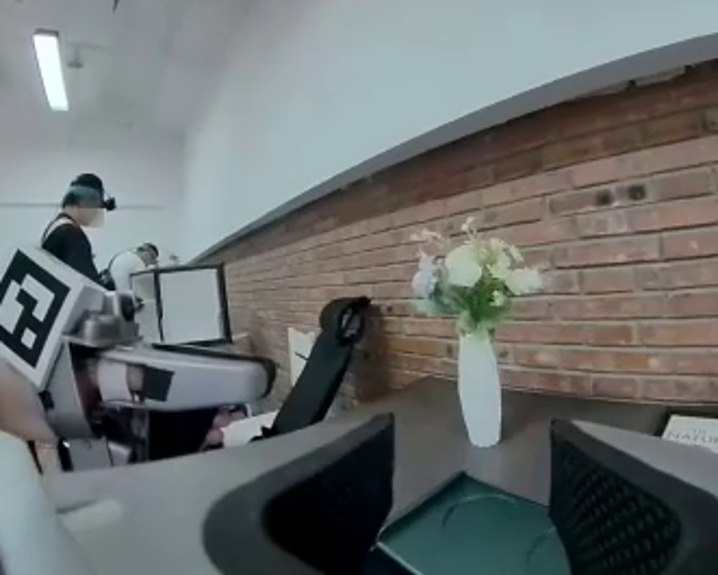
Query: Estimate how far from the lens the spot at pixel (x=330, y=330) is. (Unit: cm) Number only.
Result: 114.2
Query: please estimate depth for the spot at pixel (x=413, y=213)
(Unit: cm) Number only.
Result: 99.3
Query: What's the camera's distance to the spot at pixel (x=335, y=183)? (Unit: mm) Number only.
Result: 1182
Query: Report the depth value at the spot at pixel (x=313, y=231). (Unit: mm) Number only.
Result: 1539
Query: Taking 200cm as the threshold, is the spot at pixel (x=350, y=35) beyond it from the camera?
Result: no
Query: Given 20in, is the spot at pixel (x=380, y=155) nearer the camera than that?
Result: no
